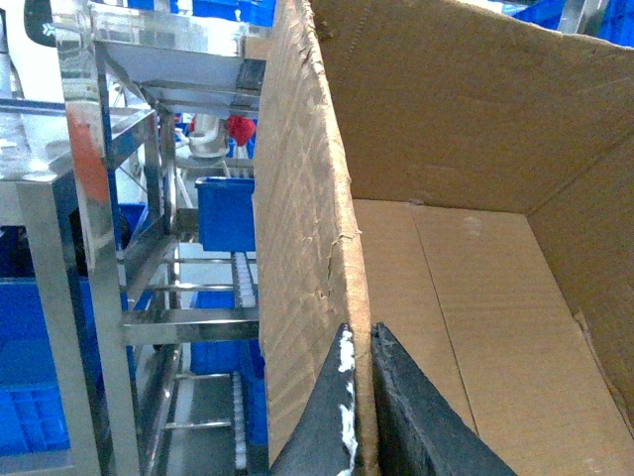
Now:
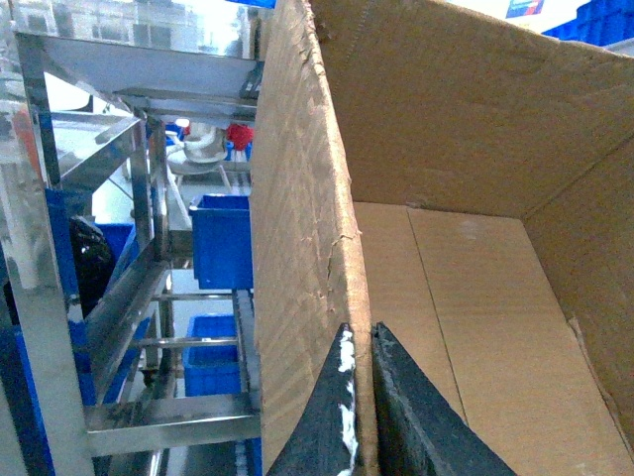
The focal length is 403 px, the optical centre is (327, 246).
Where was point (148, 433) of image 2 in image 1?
[165, 330]
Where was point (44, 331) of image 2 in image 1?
[97, 242]
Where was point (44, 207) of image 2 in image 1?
[101, 154]
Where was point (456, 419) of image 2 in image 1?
on the gripper
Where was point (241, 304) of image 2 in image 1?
[238, 265]
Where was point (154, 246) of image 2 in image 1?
[163, 221]
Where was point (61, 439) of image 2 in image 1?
[105, 328]
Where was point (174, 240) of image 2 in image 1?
[181, 217]
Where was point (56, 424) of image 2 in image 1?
[102, 316]
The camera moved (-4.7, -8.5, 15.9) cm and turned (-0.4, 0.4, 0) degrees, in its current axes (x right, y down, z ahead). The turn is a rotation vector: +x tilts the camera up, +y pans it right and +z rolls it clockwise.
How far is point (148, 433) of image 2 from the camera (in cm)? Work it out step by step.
Same point in image 1: (165, 330)
Lens distortion: small
Without the rotation = (165, 330) rotated by (0.4, -0.4, 0) degrees = (162, 327)
Parallax in y = 327 − 433 = -106 px
Pixels from centre = 327 − 246 = 81 px
Depth = (focal length × move down − pixels from centre × move ahead) / parallax = (403 × (-8.5) − 81 × 15.9) / (-106) = (-3425.5 − 1287.9) / (-106) = -4713.4 / (-106) = 44.5 cm
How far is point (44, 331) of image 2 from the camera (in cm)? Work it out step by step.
Same point in image 1: (97, 242)
Lens distortion: small
Without the rotation = (97, 242) rotated by (0.4, -0.4, 0) degrees = (93, 239)
Parallax in y = 239 − 331 = -92 px
Pixels from centre = 239 − 246 = -7 px
Depth = (focal length × move down − pixels from centre × move ahead) / parallax = (403 × (-8.5) − (-7) × 15.9) / (-92) = (-3425.5 − (-111.3)) / (-92) = -3314.2 / (-92) = 36.0 cm
